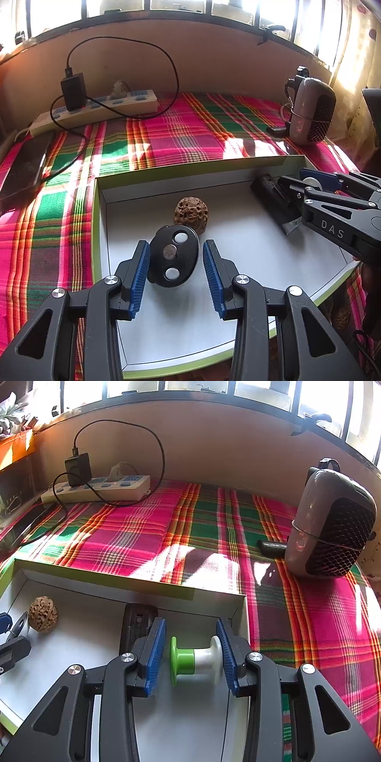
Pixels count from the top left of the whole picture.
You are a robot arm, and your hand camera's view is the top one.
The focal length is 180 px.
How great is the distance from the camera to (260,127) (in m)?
0.314

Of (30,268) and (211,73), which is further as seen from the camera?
(211,73)

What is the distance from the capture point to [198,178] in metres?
0.172

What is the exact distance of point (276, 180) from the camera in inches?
8.09

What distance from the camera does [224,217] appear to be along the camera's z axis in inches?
6.46

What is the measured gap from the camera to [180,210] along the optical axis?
0.449 feet

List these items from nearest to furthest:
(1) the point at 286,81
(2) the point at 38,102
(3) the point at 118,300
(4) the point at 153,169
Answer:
(3) the point at 118,300 < (4) the point at 153,169 < (2) the point at 38,102 < (1) the point at 286,81

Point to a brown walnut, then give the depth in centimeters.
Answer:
(191, 211), 13.3 centimeters

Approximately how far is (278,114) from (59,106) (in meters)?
0.514

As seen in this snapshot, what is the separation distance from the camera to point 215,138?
259 millimetres

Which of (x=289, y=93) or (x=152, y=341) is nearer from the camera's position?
(x=152, y=341)

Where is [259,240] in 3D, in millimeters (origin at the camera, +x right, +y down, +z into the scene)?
(63, 44, 151)

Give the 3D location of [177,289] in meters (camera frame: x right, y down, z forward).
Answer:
(-0.008, 0.072, 0.117)

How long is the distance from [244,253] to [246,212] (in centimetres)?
4.3

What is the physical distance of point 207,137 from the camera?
0.259 meters

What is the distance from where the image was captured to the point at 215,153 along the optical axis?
0.228 meters

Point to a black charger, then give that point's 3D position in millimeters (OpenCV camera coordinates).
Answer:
(73, 91), at (-203, -182, 237)

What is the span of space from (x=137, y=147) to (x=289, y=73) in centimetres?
53.0

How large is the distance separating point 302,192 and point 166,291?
143 millimetres

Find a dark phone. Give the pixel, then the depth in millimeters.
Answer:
(24, 167), 170 millimeters
